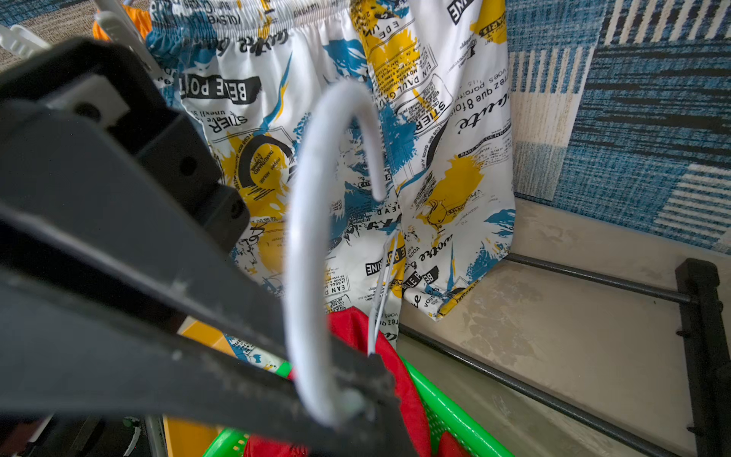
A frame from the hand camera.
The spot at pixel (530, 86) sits 42.9 centimetres from the camera.
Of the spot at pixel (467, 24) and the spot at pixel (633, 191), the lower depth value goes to the spot at pixel (467, 24).
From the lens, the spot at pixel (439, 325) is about 40.8 centimetres away.
